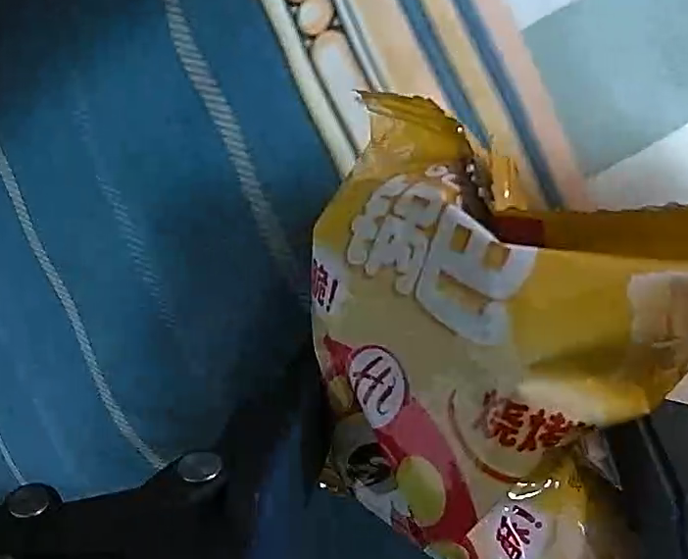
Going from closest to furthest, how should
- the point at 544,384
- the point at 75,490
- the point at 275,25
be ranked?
1. the point at 544,384
2. the point at 275,25
3. the point at 75,490

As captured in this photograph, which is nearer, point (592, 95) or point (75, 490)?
point (592, 95)

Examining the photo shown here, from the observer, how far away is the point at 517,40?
0.08 meters

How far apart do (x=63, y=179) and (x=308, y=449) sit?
0.07 metres

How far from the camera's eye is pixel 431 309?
0.254 feet

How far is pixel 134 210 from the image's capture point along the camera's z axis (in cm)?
10.9

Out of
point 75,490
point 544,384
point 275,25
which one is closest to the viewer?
point 544,384

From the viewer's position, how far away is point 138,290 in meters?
0.12

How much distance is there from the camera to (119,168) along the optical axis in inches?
4.22

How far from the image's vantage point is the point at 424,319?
0.258 feet

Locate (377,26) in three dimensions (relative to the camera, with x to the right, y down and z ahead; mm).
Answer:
(4, -38, 87)

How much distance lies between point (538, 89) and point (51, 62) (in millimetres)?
91

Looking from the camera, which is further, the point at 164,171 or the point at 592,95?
the point at 164,171

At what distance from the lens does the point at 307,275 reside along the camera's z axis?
0.10 metres

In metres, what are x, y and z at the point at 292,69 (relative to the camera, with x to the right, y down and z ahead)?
(-0.009, -0.033, 0.092)

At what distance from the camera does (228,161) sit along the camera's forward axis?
10.1 centimetres

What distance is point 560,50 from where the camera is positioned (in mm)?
81

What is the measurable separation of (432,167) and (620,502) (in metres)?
0.06

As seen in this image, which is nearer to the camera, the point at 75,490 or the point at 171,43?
the point at 171,43

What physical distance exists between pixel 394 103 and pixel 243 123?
0.03 metres

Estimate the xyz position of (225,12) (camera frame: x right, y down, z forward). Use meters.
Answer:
(-0.021, -0.043, 0.092)

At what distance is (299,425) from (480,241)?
41 millimetres

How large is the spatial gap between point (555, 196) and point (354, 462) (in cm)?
5.4
